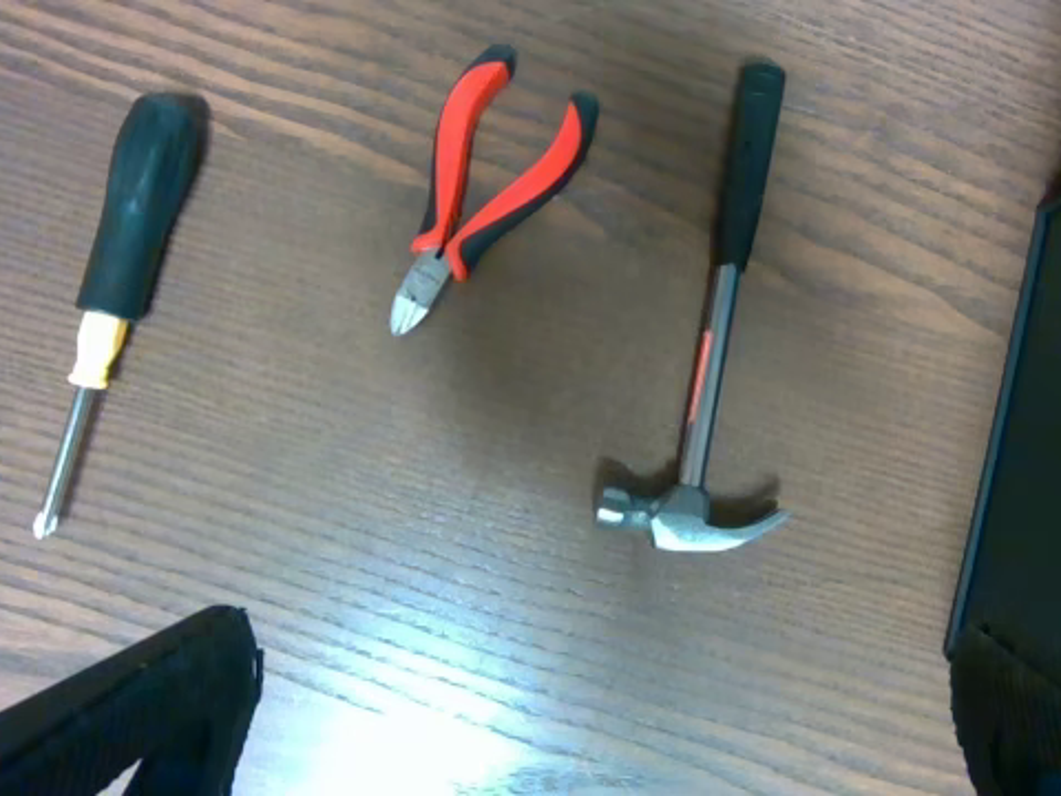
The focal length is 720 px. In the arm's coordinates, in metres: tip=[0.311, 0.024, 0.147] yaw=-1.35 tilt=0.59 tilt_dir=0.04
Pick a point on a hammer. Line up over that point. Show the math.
Hammer: at (670, 516)
Spot straight below the gripper: (550, 550)
Offset right in the image ≈ 0.041 m
Offset up in the image ≈ 0.012 m
Image right, in the arm's axes = (cos(yaw), sin(yaw)) = (cos(-1.35), sin(-1.35)) = (0.219, -0.976)
Image up, in the arm's axes = (-sin(yaw), cos(yaw)) = (0.976, 0.219)
Move = offset right · image right + offset up · image up = 0.041 · (0.219, -0.976) + 0.012 · (0.976, 0.219) = (0.021, -0.037) m
Goal = tip + move = (0.311, 0.024) + (0.021, -0.037) = (0.332, -0.013) m
Length of the move = √(0.021² + (-0.037)²) = 0.043 m
Lined up before moving (within 0.02 m)? 0.043 ≥ 0.02, so no
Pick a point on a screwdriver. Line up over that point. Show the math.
Screwdriver: at (158, 147)
Spot straight below the gripper: (550, 550)
Offset right in the image ≈ -0.132 m
Offset up in the image ≈ 0.131 m
Image right, in the arm's axes = (cos(yaw), sin(yaw)) = (cos(-1.35), sin(-1.35)) = (0.219, -0.976)
Image up, in the arm's axes = (-sin(yaw), cos(yaw)) = (0.976, 0.219)
Move = offset right · image right + offset up · image up = -0.132 · (0.219, -0.976) + 0.131 · (0.976, 0.219) = (0.099, 0.158) m
Goal = tip + move = (0.311, 0.024) + (0.099, 0.158) = (0.410, 0.182) m
Length of the move = √(0.099² + 0.158²) = 0.186 m
Lined up before moving (within 0.02 m)? 0.186 ≥ 0.02, so no
